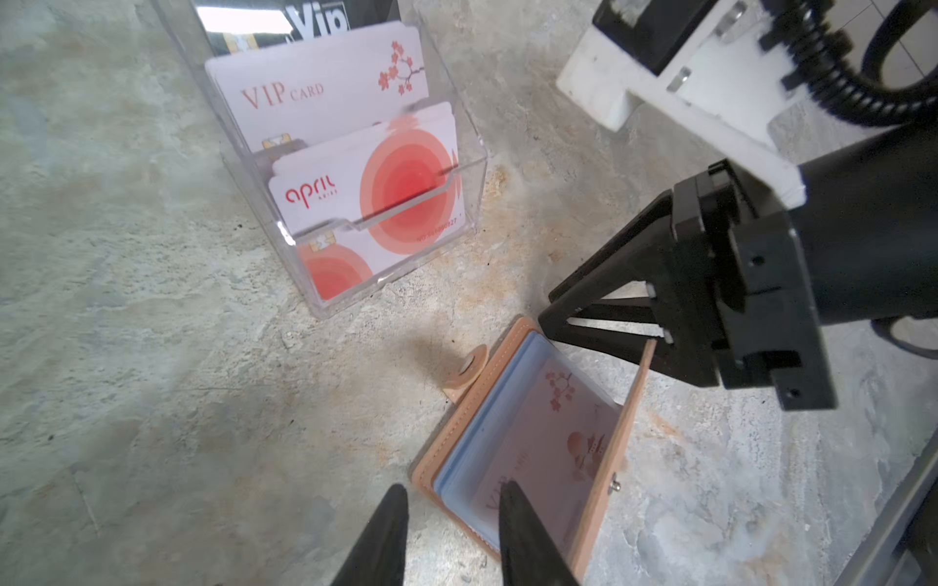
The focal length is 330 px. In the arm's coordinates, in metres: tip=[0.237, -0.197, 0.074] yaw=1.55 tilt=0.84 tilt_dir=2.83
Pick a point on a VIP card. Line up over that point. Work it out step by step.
VIP card: pixel (315, 96)
Where the gripper would land: (414, 469)
Gap right in the image ≈ -0.055 m
Gap up in the image ≈ 0.135 m
Image right, in the arm's axes = (cos(yaw), sin(yaw)) = (cos(1.55), sin(1.55)) = (0.021, 1.000)
Image up, in the arm's axes = (-sin(yaw), cos(yaw)) = (-1.000, 0.021)
Move = gap right × image right + gap up × image up = -0.055 × (0.021, 1.000) + 0.135 × (-1.000, 0.021) = (-0.136, -0.052) m
New position = tip + move = (0.237, -0.197) + (-0.136, -0.052) = (0.101, -0.249) m
Length of the move = √((-0.136)² + (-0.052)²) = 0.146 m
Lined up already (within 0.02 m)? 0.146 ≥ 0.02, so no
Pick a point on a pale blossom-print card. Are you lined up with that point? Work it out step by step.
Pale blossom-print card: pixel (538, 447)
Where the gripper would land: (414, 469)
Gap right in the image ≈ 0.066 m
Gap up in the image ≈ 0.007 m
Image right, in the arm's axes = (cos(yaw), sin(yaw)) = (cos(1.55), sin(1.55)) = (0.021, 1.000)
Image up, in the arm's axes = (-sin(yaw), cos(yaw)) = (-1.000, 0.021)
Move = gap right × image right + gap up × image up = 0.066 × (0.021, 1.000) + 0.007 × (-1.000, 0.021) = (-0.006, 0.066) m
New position = tip + move = (0.237, -0.197) + (-0.006, 0.066) = (0.231, -0.131) m
Length of the move = √((-0.006)² + 0.066²) = 0.066 m
Lined up (within 0.02 m)? 0.066 ≥ 0.02, so no
